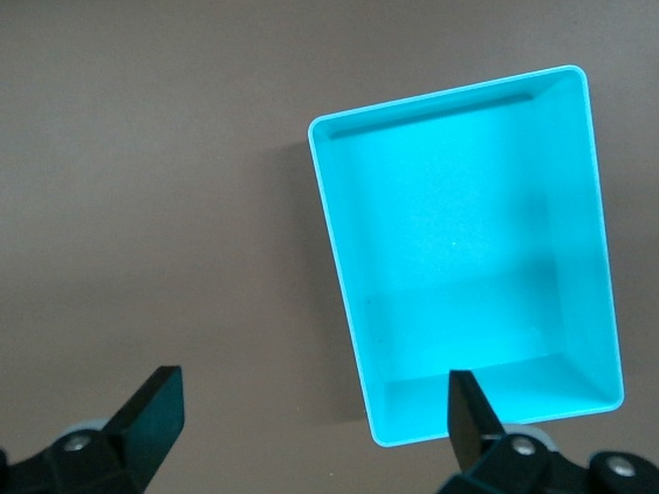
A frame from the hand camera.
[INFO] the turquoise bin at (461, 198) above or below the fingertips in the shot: Above.
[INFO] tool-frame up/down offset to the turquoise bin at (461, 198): Up 4 centimetres.
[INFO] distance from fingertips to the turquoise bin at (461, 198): 37 centimetres.
